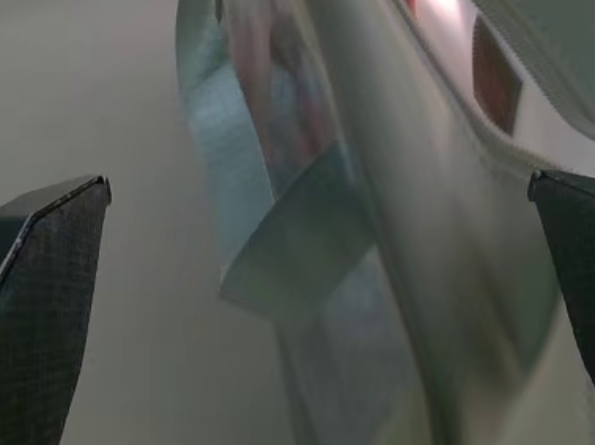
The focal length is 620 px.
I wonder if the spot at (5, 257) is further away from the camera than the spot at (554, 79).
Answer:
no
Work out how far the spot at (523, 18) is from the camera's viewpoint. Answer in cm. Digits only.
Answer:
11.7
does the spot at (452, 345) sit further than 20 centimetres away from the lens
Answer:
no
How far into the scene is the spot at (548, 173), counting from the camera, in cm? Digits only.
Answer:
9.4
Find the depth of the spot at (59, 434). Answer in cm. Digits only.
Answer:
7.8
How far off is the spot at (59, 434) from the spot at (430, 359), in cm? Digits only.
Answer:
5.2
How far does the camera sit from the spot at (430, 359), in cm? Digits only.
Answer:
9.5
